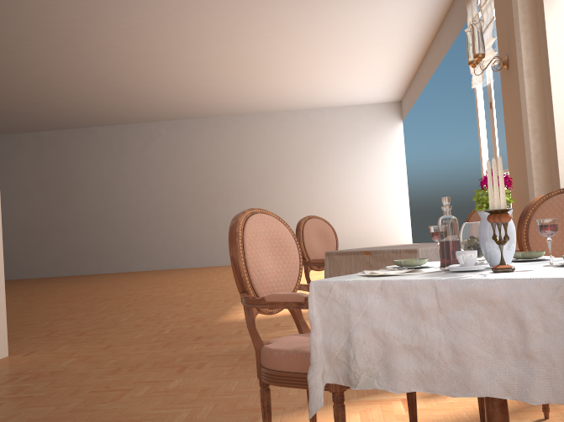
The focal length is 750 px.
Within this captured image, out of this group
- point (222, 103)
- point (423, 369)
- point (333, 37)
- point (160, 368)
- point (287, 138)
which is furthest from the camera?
point (287, 138)

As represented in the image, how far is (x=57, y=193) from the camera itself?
2018 centimetres

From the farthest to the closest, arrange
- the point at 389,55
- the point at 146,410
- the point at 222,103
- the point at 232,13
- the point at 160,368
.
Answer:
1. the point at 222,103
2. the point at 389,55
3. the point at 232,13
4. the point at 160,368
5. the point at 146,410

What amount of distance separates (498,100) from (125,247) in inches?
541

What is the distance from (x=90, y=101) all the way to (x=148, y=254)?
511 centimetres

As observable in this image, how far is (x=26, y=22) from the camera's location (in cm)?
1032

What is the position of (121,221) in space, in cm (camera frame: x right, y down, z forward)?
(-434, 27, 2005)

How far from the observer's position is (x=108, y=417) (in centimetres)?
358

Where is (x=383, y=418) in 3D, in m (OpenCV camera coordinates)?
(0.44, 0.89, 3.24)

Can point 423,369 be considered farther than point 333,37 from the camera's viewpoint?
No

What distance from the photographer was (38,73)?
1344 centimetres

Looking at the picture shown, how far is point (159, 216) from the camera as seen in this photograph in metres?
20.0

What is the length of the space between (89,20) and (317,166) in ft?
33.0

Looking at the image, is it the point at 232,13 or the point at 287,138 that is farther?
the point at 287,138

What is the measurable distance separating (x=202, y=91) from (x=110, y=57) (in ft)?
12.6

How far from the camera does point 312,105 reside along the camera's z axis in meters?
19.2

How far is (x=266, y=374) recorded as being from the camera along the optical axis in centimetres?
260

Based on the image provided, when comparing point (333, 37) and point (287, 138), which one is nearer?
point (333, 37)

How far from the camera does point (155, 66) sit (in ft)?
44.6

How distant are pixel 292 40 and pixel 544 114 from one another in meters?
7.78

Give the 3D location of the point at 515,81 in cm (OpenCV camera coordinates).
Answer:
(166, -92, 531)

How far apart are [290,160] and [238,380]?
1566 cm

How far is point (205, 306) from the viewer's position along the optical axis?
8804mm
